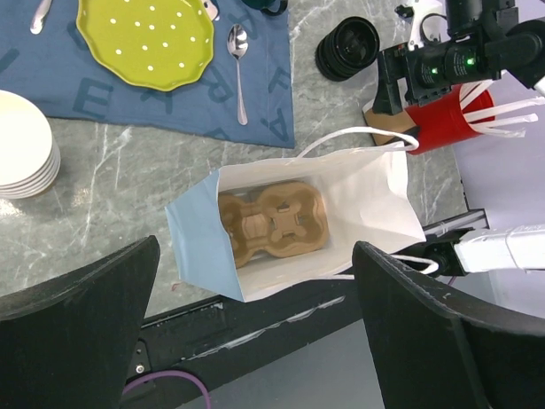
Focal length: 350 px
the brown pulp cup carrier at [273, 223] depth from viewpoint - 52.3 cm
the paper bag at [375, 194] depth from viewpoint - 40.5 cm
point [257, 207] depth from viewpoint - 51.6 cm
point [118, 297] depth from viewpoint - 11.0 cm
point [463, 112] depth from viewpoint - 66.4 cm
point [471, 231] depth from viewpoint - 58.2 cm
